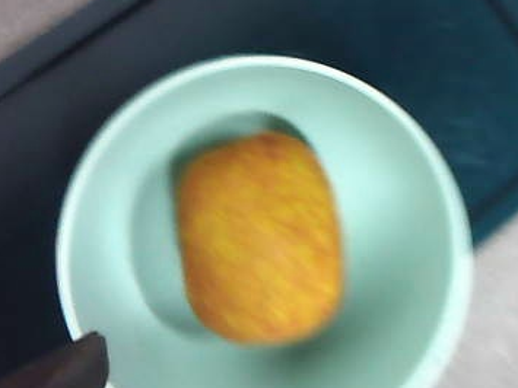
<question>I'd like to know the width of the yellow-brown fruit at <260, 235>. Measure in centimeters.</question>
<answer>I'd say 5.2cm.</answer>
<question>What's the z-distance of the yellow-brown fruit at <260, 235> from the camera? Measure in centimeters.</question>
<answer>Estimated at 20.9cm.</answer>
